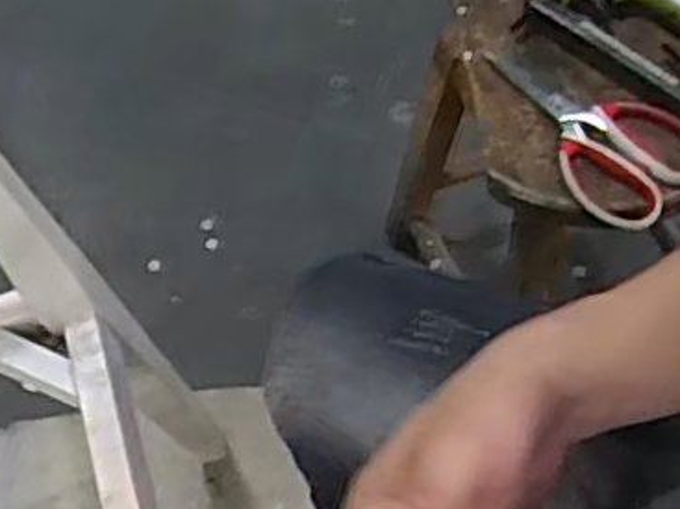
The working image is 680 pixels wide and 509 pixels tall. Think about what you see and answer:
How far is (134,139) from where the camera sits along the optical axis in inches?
49.63

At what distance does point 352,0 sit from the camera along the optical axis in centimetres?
138.0

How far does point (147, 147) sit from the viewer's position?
4.147 feet

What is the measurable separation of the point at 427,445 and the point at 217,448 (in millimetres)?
750

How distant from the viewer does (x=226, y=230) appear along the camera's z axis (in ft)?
4.20

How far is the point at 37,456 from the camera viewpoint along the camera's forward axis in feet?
3.88

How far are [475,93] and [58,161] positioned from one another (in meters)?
0.62

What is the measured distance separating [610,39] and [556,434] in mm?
408

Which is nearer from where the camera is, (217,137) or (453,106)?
(453,106)

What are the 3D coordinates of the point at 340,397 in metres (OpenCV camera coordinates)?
(0.000, 0.088, 0.638)

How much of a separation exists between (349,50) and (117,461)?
0.77 meters

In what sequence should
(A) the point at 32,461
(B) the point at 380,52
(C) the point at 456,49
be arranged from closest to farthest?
(C) the point at 456,49
(A) the point at 32,461
(B) the point at 380,52

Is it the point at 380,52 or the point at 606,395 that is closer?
the point at 606,395

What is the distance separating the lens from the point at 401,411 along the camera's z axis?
0.63 meters

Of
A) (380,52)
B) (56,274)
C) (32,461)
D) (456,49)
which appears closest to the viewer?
(56,274)

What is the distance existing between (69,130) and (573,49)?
67.2cm

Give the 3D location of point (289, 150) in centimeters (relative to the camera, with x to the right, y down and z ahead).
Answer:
(-6.1, -12.7, 129.3)

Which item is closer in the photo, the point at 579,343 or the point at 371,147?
the point at 579,343

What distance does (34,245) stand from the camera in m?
0.71

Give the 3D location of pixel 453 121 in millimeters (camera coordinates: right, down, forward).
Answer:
(104, -122, 959)

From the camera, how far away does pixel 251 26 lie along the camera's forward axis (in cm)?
129.4

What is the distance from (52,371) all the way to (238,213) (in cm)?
55.4

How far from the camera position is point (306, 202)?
4.267ft
